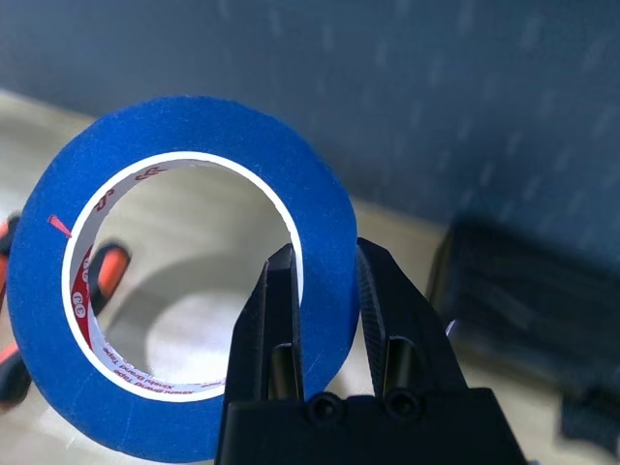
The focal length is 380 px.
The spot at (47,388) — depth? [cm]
12.0 cm.

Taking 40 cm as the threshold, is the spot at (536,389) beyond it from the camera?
No.

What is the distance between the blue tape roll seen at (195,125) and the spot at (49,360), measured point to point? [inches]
3.6 in.

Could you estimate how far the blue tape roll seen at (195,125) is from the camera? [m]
0.131 m.

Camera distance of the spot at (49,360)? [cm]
12.1 cm.

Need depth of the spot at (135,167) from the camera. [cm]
13.0 cm.

